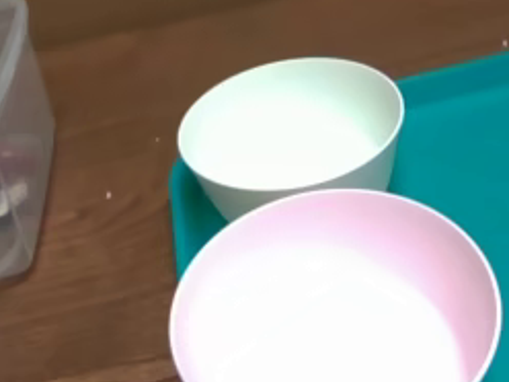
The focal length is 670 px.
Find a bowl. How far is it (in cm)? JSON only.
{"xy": [337, 298], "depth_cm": 28.5}
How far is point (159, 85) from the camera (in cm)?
51.8
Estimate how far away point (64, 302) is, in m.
0.340
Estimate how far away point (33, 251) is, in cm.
37.1
